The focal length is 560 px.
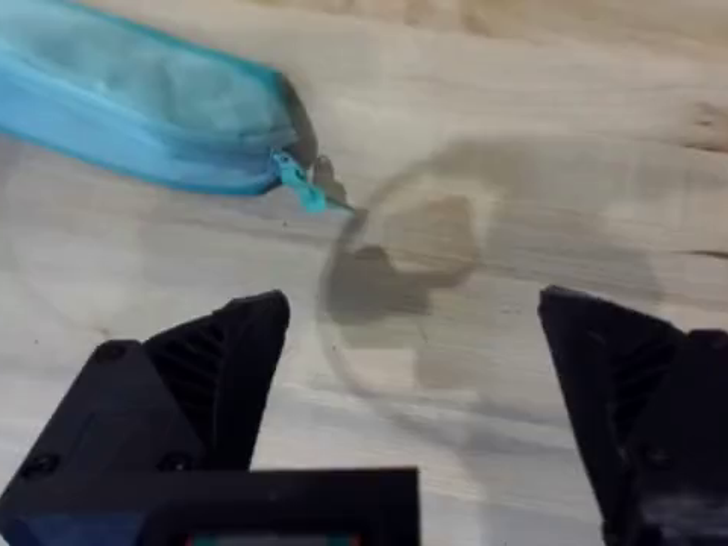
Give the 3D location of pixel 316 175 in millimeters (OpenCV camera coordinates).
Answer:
(-28, -59, 334)

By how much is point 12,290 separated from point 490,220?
0.989ft

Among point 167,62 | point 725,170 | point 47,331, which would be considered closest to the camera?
point 167,62

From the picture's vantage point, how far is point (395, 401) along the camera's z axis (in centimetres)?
34.8

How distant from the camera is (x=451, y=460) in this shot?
34.9cm

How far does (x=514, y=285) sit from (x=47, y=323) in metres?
0.294

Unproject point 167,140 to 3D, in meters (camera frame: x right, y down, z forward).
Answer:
(-0.085, -0.058, 0.248)

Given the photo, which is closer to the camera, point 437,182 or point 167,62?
point 167,62

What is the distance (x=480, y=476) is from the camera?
34.8 cm

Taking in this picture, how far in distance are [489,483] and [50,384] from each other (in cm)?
28.8

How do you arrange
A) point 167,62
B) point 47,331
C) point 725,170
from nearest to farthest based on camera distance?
point 167,62
point 725,170
point 47,331

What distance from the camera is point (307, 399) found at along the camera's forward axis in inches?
13.99

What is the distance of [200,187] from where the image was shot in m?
0.311

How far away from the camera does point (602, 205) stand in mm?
315

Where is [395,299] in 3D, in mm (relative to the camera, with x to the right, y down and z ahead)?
(19, 16, 339)

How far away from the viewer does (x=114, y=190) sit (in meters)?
0.351

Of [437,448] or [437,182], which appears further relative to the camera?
[437,448]

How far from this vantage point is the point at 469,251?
0.329m

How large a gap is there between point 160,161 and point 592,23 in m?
0.246

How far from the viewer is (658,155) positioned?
0.307 meters

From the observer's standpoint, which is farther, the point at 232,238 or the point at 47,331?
the point at 47,331

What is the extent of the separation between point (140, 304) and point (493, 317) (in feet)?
0.721

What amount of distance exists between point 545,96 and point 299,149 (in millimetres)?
147
